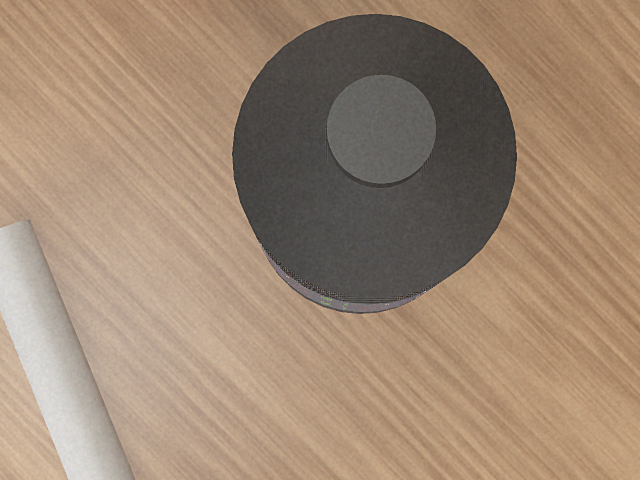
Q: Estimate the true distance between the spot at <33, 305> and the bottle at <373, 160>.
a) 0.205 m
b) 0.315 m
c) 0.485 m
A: b) 0.315 m
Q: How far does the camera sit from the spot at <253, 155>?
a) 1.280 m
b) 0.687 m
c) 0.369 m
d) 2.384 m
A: b) 0.687 m
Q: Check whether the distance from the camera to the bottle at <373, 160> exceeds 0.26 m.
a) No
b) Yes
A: b) Yes
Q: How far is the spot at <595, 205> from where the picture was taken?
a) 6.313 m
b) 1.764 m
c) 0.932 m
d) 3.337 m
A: c) 0.932 m
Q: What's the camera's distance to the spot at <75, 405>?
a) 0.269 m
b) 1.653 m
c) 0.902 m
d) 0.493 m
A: c) 0.902 m
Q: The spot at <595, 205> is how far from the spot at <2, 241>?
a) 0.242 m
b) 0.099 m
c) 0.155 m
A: a) 0.242 m
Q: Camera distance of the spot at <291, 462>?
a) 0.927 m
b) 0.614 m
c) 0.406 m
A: a) 0.927 m
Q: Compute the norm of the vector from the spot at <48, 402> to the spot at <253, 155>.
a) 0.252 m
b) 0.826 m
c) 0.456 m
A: a) 0.252 m
